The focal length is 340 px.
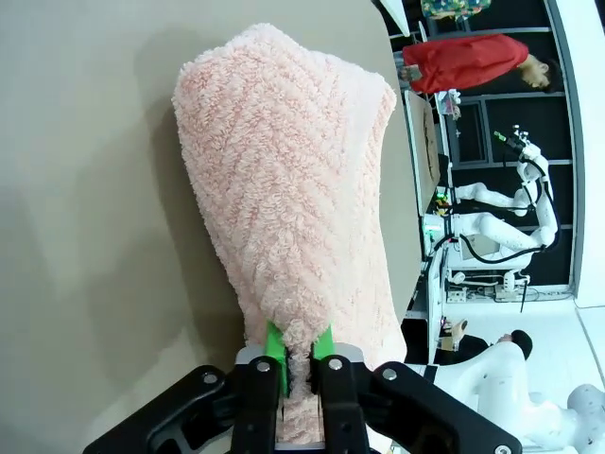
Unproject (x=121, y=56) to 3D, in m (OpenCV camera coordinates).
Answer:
(-0.075, -0.073, 0.115)

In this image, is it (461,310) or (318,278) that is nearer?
(318,278)

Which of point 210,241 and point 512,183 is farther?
point 512,183

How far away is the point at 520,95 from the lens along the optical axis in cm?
324.8

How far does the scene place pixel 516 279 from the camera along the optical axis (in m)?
2.228

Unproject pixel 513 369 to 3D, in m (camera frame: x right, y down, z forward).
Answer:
(0.445, 0.288, 0.585)

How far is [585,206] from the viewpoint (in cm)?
303.9

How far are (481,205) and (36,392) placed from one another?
2469 mm

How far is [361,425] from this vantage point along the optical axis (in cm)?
8.3

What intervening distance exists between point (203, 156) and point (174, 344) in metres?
0.083

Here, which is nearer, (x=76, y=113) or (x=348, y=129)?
(x=76, y=113)

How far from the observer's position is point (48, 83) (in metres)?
0.088

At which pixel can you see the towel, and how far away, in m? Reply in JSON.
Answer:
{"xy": [293, 208], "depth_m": 0.126}

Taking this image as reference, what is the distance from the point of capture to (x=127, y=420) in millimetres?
76

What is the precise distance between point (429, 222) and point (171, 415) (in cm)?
168.4

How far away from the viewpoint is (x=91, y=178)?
10.8 centimetres

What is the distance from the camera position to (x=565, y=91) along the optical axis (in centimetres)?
295.3

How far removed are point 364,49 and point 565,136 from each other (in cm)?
420.1
